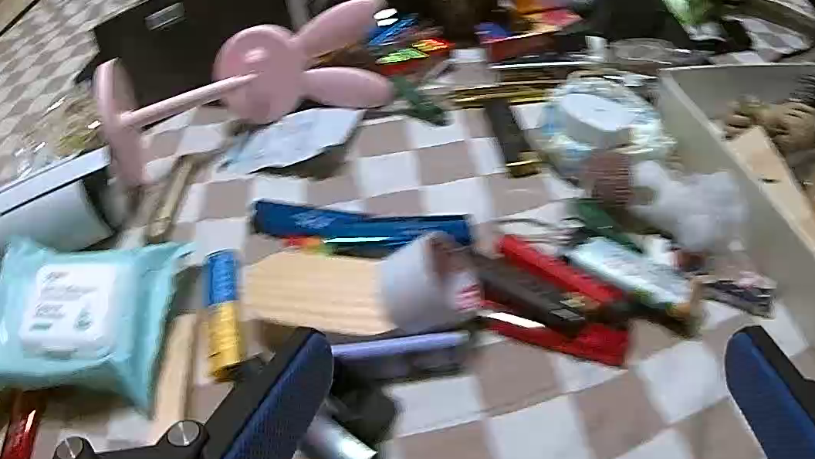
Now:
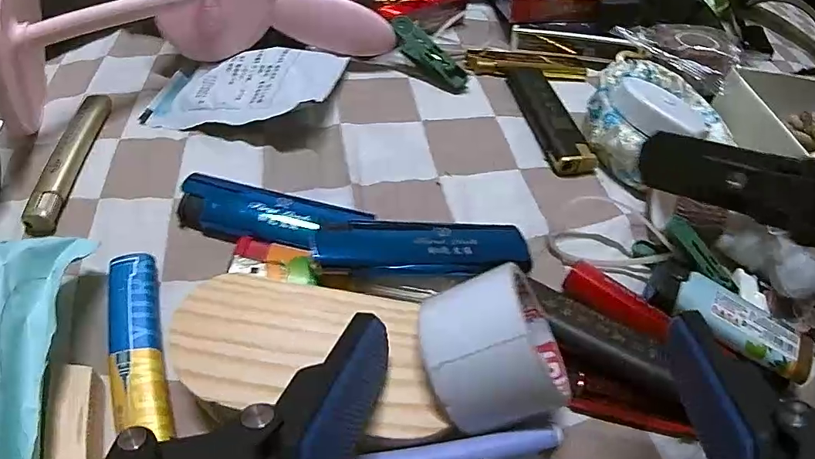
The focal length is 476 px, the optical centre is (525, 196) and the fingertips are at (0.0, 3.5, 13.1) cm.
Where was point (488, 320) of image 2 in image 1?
[409, 262]
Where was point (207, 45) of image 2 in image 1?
[259, 113]
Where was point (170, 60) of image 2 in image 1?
[236, 125]
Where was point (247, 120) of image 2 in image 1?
[292, 162]
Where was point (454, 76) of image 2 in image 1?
[439, 113]
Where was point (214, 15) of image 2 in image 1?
[261, 92]
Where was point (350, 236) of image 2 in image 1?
[353, 228]
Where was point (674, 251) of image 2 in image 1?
[586, 223]
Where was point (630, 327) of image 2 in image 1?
[539, 278]
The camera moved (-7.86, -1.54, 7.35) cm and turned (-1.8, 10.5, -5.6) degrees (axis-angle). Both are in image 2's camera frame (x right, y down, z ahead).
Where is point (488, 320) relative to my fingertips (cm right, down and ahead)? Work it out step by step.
Match in image 1: (409, 262)
Lens distortion: small
Without the rotation = (409, 262) rotated by (1.8, -10.5, 5.6) degrees = (306, 234)
Disparity in x = 306 − 488 = -182 px
Pixels from centre = 306 − 525 = -219 px
Depth = (focal length × move right − pixels from centre × move ahead) / disparity = (476 × (-7.86) − (-219) × 7.35) / (-182) = (-3741.36 − (-1609.65)) / (-182) = -2131.71 / (-182) = 11.7 cm
Right of the camera = (x − centre x) × depth / focal length = (488 − 525) × 11.7 / 476 = -0.9 cm
Down from the camera = (y − centre y) × depth / focal length = (320 − 196) × 11.7 / 476 = 3.0 cm
Offset = (right, down, depth) − fingertips = (-0.9, 3.0, 11.7) − (0.0, 3.5, 13.1) = (-0.9, -0.5, -1.4) cm
Between the fingers? yes
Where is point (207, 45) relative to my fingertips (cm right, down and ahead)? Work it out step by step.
Match in image 1: (259, 113)
Lens distortion: too large to triangulate
Estimated depth ≈ 19.5 cm
Right of the camera ≈ -16.3 cm
Down from the camera ≈ -7.7 cm
Offset = (right, down, depth) − fingertips = (-16.3, -7.7, 19.5) − (0.0, 3.5, 13.1) = (-16.3, -11.2, 6.4) cm
Between the fingers? no
